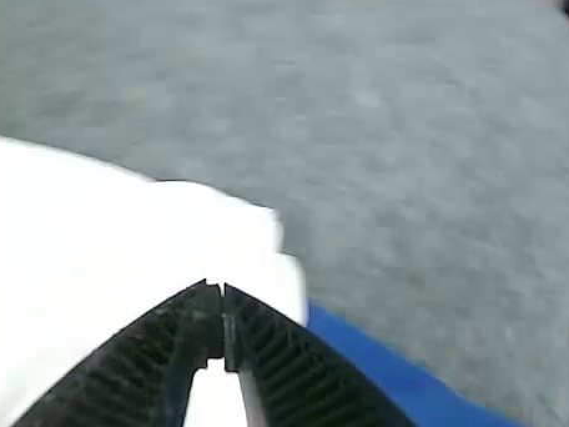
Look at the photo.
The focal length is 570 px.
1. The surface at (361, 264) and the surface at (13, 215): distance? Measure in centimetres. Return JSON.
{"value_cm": 15.4}
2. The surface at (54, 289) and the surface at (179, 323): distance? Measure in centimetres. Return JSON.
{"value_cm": 13.0}
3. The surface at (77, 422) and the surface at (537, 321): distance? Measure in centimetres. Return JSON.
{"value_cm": 27.3}
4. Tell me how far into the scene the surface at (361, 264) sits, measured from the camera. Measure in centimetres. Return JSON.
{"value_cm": 27.0}
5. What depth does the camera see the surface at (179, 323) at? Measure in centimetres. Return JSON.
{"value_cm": 11.7}
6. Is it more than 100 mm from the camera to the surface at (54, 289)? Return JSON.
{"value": true}
